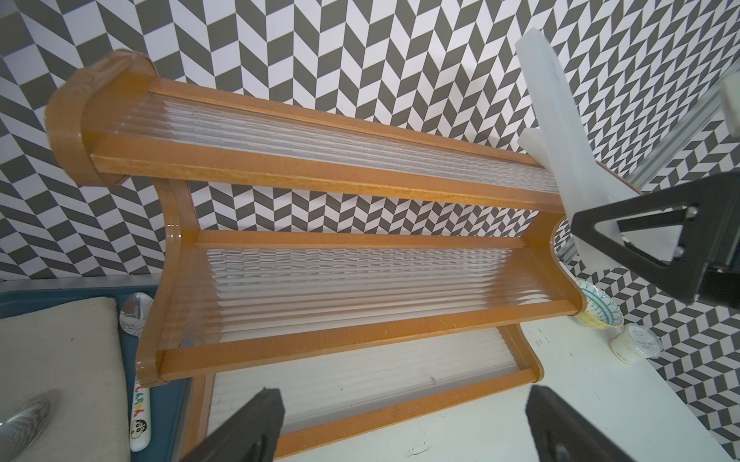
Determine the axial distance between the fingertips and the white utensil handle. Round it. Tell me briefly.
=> The white utensil handle is 9 centimeters ahead.
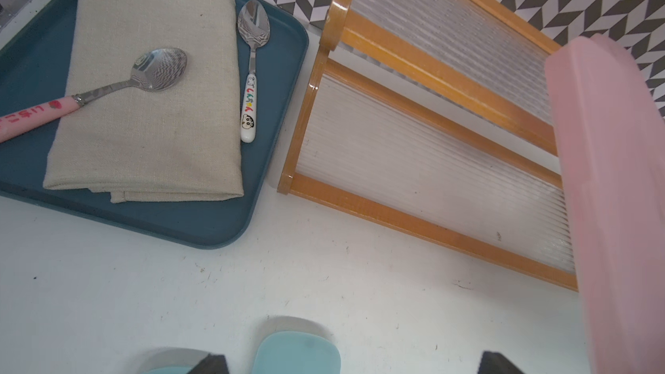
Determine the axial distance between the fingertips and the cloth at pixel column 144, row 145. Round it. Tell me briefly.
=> The cloth is 18 centimeters ahead.
